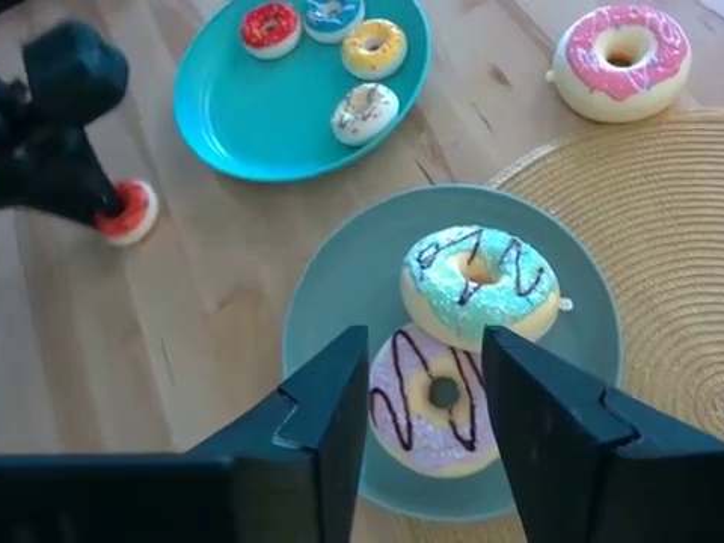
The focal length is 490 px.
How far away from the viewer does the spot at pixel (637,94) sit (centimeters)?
Roughly 28.9 cm
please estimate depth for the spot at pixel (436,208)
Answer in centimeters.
Roughly 30.2 cm
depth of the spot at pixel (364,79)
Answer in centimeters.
Roughly 36.9 cm
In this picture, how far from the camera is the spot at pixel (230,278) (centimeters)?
Roughly 34.1 cm
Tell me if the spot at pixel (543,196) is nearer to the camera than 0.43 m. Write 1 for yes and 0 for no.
1
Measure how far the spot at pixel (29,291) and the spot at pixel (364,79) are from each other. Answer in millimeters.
Roughly 297 mm
